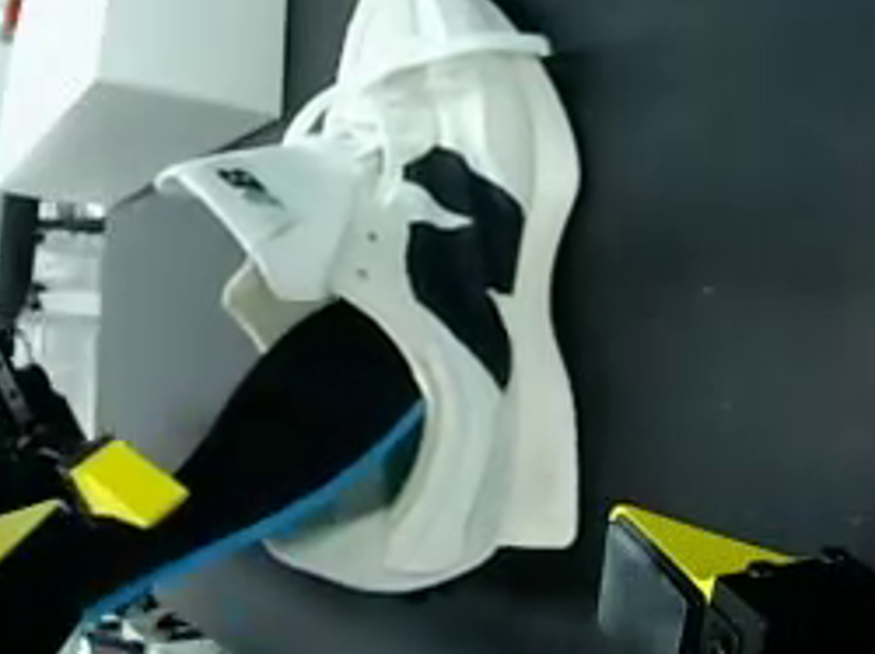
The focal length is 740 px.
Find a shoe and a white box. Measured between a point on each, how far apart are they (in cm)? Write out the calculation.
Shoe: at (414, 201), depth ≈ 28.9 cm
White box: at (148, 47), depth ≈ 45.9 cm
Difference across the image ≈ 19.3 cm
Depth difference = 45.9 - 28.9 = 17.0 cm
Total distance = sqrt(difference across the image^2 + depth difference^2) = sqrt(19.3^2 + 17.0^2) = 25.7 cm
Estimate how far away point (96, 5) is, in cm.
46.0
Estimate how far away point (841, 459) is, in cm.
20.1
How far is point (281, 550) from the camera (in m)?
0.263
